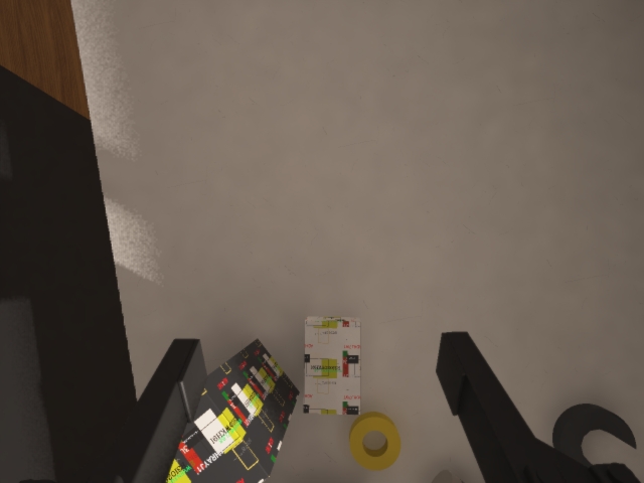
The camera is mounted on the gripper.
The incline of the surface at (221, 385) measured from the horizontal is 90 deg.
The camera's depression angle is 84 deg.
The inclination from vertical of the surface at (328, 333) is 90 deg.
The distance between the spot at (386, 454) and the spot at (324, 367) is 14 cm.
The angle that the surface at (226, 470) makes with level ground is 0 deg.
